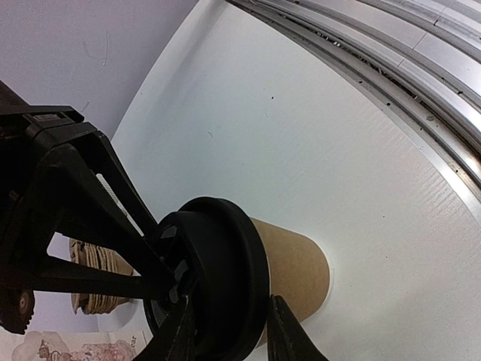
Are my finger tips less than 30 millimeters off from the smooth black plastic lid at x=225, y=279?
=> Yes.
